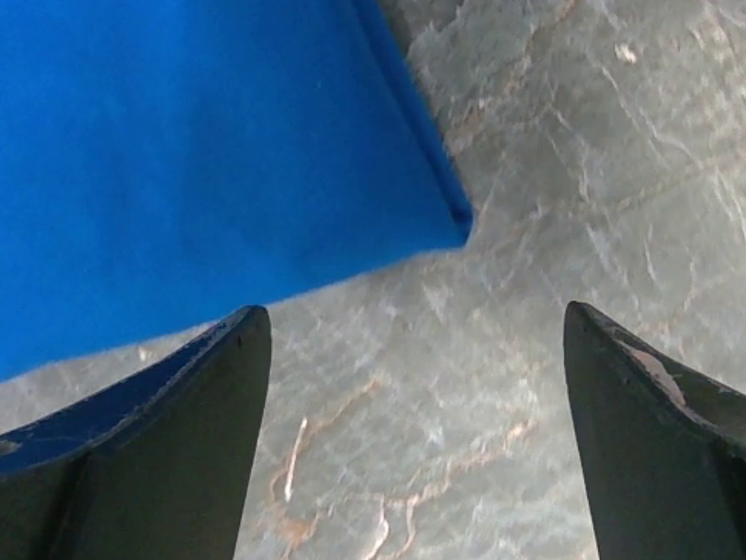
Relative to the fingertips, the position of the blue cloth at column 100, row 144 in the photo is higher.
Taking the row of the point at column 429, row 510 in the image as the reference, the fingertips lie above it.
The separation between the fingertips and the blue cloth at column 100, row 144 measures 8.9 cm.
